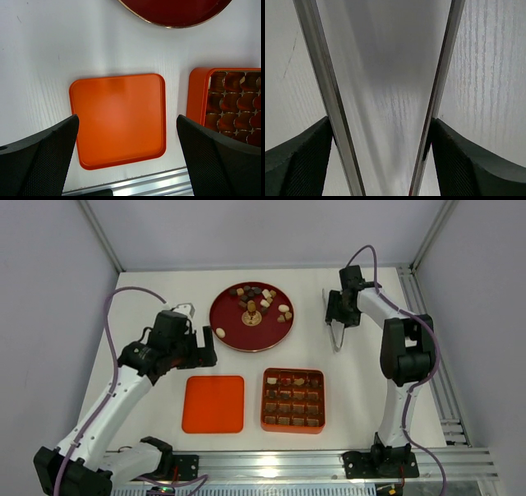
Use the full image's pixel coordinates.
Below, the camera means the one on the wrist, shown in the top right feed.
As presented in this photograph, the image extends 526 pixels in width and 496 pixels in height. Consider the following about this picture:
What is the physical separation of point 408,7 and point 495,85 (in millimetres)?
75

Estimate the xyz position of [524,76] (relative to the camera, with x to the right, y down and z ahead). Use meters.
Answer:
(0.082, -0.014, 0.160)

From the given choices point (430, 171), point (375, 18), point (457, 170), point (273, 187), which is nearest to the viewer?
point (273, 187)

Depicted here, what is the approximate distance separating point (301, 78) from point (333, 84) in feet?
0.07

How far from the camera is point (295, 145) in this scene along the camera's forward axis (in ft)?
0.32

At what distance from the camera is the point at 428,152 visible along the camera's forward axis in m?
0.18

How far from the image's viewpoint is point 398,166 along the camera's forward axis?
0.650 ft

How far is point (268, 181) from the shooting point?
6.7 cm

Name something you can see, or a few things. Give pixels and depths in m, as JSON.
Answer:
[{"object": "tweezers", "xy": [318, 68], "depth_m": 0.165}]

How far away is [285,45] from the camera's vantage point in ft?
0.52

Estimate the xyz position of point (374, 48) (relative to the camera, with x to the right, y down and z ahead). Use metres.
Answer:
(-0.013, -0.031, 0.157)

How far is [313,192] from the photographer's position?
0.11 m

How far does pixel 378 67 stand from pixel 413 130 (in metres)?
0.05

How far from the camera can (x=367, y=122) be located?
18.2 centimetres

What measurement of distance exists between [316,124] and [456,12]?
0.10 metres

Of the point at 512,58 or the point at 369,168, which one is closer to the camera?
the point at 512,58

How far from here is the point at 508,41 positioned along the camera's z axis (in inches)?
5.93

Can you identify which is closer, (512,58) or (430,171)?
(512,58)
